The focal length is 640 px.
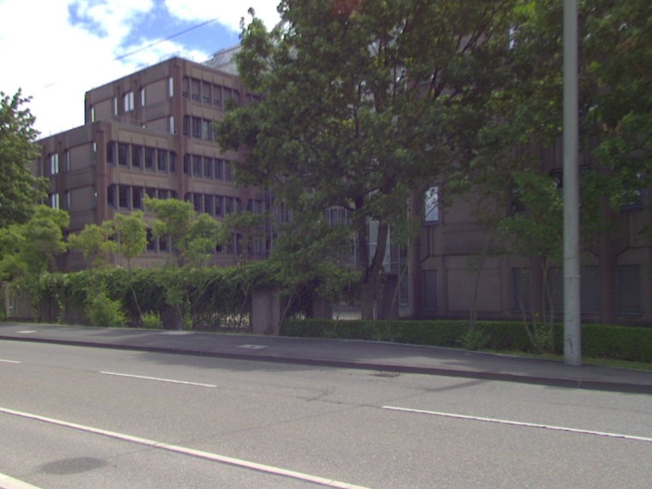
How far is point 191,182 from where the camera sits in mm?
50426

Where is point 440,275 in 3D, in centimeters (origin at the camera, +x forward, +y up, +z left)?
(2817, -133, -478)

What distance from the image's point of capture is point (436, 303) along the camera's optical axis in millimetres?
28433

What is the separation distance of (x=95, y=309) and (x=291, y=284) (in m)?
8.77

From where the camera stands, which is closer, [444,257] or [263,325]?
[263,325]

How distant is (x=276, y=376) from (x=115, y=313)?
13788 millimetres

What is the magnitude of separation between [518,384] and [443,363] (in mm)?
1981

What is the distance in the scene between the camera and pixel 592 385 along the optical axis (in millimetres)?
10111

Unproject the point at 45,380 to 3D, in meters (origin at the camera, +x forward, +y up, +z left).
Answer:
(10.66, -2.32, 4.92)

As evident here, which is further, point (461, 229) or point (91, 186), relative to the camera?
point (91, 186)

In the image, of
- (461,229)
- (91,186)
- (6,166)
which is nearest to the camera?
(461,229)

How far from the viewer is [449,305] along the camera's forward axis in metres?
27.9

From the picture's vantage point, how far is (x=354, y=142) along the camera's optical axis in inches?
670

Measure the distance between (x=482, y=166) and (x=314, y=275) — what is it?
6.31 metres

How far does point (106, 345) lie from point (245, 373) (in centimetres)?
652

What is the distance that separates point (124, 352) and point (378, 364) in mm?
7357

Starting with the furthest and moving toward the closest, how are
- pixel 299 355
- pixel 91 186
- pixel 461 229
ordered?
pixel 91 186
pixel 461 229
pixel 299 355

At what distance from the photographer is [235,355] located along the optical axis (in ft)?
46.1

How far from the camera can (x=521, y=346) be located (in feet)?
55.4

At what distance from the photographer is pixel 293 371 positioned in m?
12.3

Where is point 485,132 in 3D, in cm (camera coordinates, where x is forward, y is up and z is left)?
(1567, 251, -365)

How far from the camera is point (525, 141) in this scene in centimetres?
1598

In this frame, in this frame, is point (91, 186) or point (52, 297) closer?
point (52, 297)
